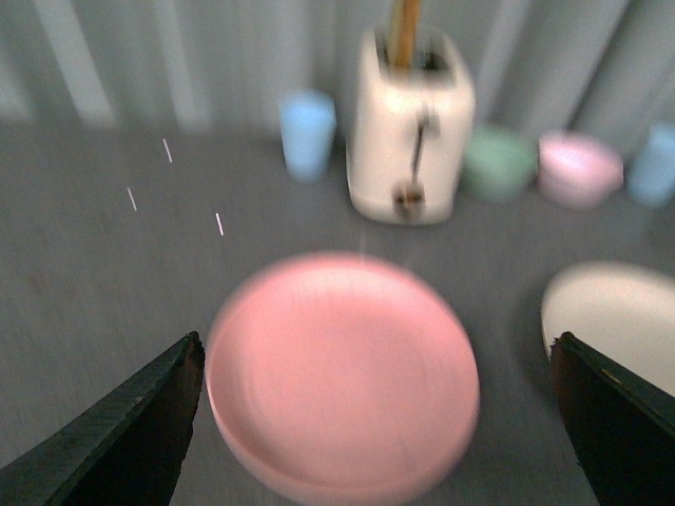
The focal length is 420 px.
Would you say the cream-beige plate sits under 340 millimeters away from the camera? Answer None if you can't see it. Nope
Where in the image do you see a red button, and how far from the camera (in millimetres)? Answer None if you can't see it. None
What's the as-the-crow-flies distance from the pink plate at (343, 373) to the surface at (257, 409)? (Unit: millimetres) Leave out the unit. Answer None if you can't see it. 79
